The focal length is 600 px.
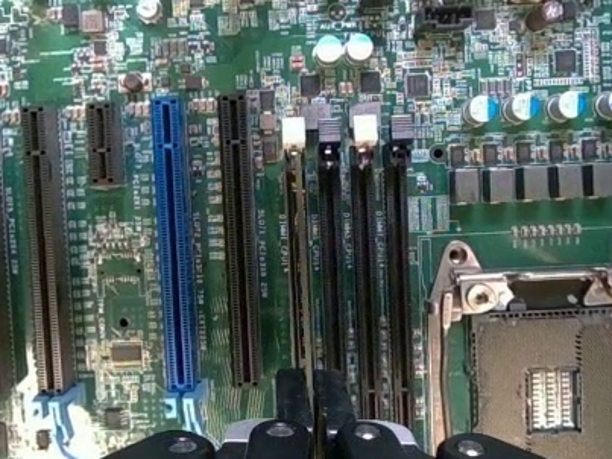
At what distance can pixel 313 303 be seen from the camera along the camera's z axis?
0.631 feet

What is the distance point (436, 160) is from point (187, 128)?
8.0cm

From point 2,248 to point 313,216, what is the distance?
102 mm

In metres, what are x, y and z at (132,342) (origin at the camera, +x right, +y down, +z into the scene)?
(-0.057, 0.037, 0.193)

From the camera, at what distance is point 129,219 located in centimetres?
19.1

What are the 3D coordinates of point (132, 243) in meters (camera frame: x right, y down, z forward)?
(-0.056, 0.005, 0.191)

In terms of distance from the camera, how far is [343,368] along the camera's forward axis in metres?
0.19

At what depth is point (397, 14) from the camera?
190 mm

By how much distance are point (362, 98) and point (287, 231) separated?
0.05 m

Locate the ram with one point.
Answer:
[302,289]

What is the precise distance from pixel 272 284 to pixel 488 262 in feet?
0.23

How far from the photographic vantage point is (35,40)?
7.34 inches

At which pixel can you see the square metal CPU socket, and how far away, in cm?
(545, 380), 19.6 cm

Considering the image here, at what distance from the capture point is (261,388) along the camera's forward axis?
0.20 meters

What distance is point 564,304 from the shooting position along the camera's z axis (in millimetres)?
195

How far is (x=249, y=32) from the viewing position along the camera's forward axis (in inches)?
7.43
